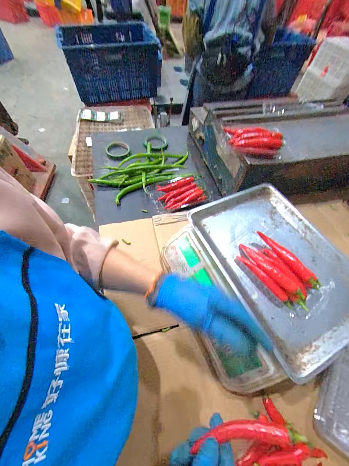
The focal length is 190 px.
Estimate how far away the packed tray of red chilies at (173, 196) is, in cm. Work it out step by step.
Edge pixels: (155, 207), (202, 187)
Actual span ≈ 15.6 cm
Span in pixels = √((202 - 155)² + (207 - 187)²) = 51 px
Distance = focal length × actual span / span in pixels = 190 × 15.6 / 51 = 58.1 cm
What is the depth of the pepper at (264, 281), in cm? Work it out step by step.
Edge pixels: (237, 255), (291, 306)
Actual span ≈ 13.6 cm
Span in pixels = √((291 - 237)² + (306 - 255)²) = 74 px
Distance = focal length × actual span / span in pixels = 190 × 13.6 / 74 = 34.9 cm
